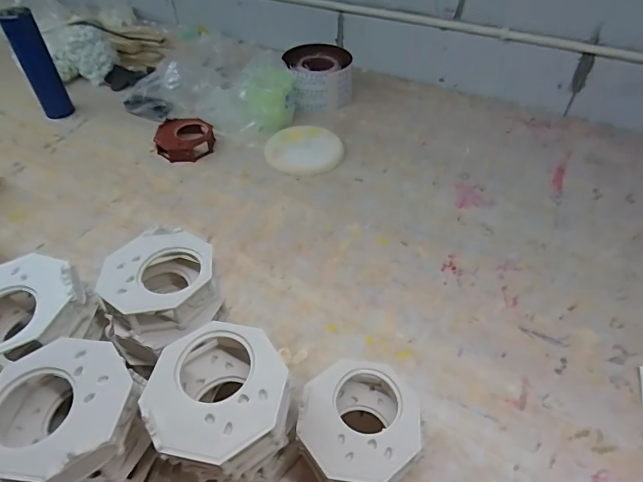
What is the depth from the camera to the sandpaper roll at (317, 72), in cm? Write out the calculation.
Edges: (282, 58), (352, 58)
Real span across the line of sight ~ 17.0 cm
Span in pixels = 352 - 282 = 70 px
Focal length ~ 430 px
Depth = focal length * real span / span in pixels = 430 * 17.0 / 70 = 104.4 cm
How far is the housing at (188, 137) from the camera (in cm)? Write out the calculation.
Edges: (153, 140), (215, 140)
Real span across the line of sight ~ 13.1 cm
Span in pixels = 215 - 153 = 62 px
Depth = focal length * real span / span in pixels = 430 * 13.1 / 62 = 90.9 cm
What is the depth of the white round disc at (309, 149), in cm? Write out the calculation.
Edges: (263, 150), (344, 150)
Real span across the line of sight ~ 16.9 cm
Span in pixels = 344 - 263 = 81 px
Depth = focal length * real span / span in pixels = 430 * 16.9 / 81 = 89.7 cm
